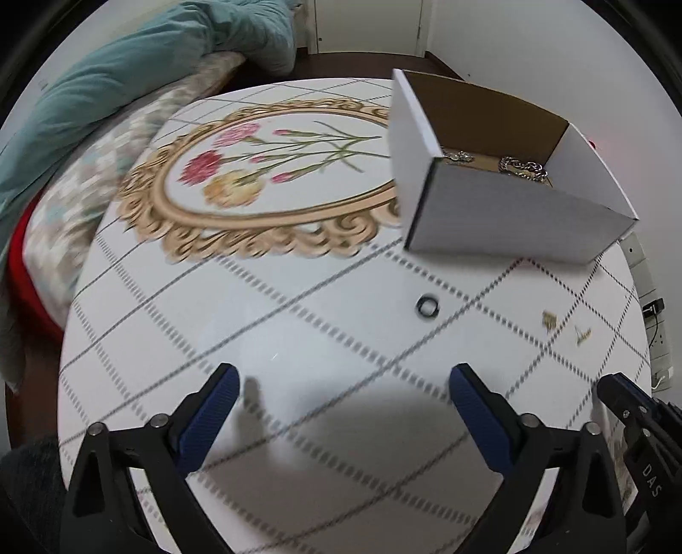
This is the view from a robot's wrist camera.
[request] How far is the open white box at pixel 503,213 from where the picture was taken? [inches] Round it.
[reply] The camera is separated from the open white box at pixel 503,213 by 4 inches.
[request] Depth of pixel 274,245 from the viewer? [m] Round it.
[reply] Pixel 274,245 sits 0.16 meters from the camera.
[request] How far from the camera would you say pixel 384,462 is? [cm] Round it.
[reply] The estimated depth of pixel 384,462 from the camera is 11 centimeters.
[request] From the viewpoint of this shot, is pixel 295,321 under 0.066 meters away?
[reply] Nope
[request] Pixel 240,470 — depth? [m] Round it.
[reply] The depth of pixel 240,470 is 0.10 meters.
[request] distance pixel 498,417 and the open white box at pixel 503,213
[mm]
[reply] The estimated distance from the open white box at pixel 503,213 to pixel 498,417 is 98 millimeters.
